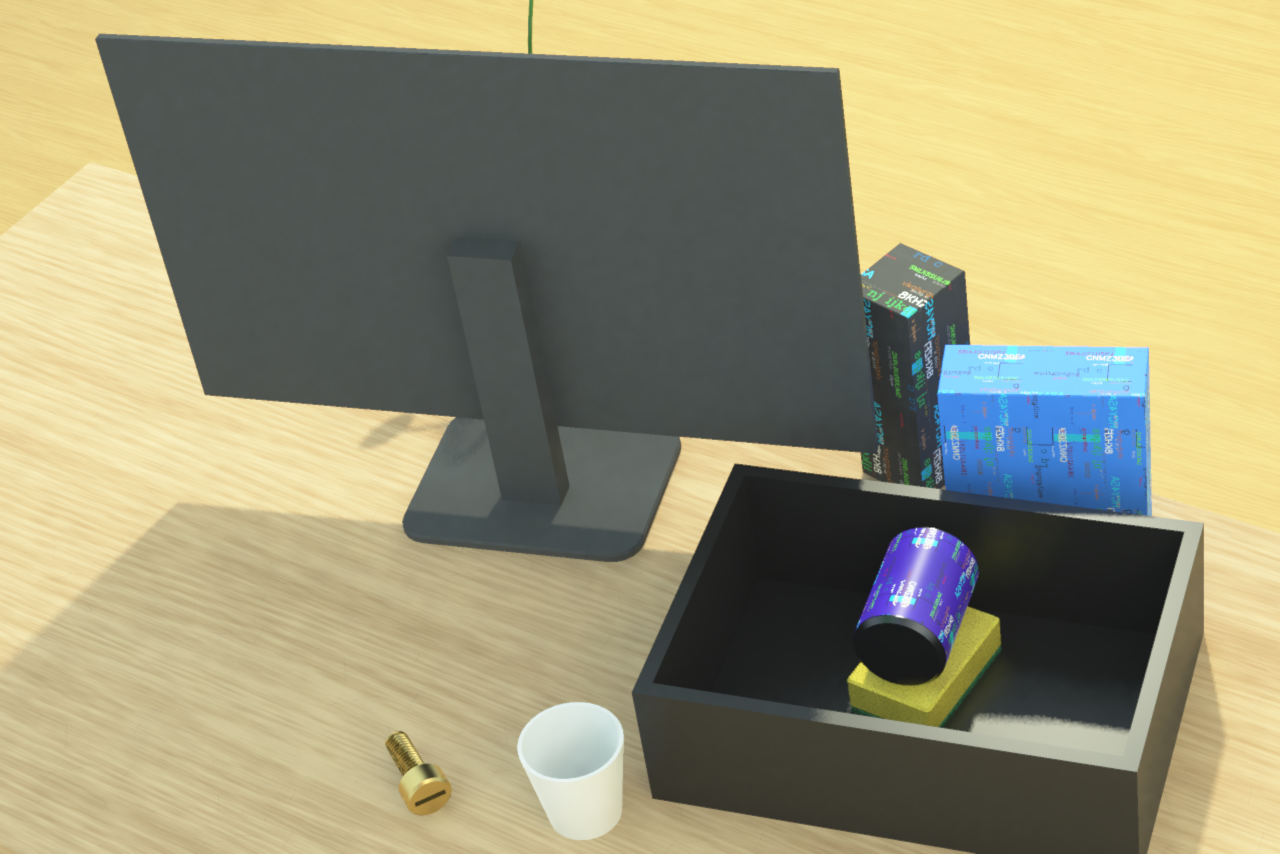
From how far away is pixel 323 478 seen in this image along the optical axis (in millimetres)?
2508

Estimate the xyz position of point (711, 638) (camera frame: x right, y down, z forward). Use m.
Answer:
(0.057, 0.168, 2.223)

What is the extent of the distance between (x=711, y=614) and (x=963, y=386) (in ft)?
0.881

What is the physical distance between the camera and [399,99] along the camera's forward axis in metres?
2.203

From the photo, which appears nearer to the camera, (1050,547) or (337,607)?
(1050,547)

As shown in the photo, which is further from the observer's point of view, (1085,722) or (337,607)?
(337,607)

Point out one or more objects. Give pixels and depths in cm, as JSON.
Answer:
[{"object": "can", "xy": [916, 606], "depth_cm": 212.7}, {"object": "box", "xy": [1048, 424], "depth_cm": 219.7}]

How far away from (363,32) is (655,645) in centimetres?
231.0

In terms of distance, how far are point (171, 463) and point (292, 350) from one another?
0.205 m

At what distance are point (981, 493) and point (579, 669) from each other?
357mm

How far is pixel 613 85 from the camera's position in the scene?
2.135 meters

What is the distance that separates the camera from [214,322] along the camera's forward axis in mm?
2428

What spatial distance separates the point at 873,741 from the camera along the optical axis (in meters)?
2.037

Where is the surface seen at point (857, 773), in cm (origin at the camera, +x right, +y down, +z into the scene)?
(16.1, 25.7, 206.7)

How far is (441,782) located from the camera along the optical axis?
85.38 inches

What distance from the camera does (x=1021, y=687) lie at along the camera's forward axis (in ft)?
7.217

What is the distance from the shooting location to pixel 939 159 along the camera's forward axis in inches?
150.20

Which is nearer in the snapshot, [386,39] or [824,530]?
[824,530]
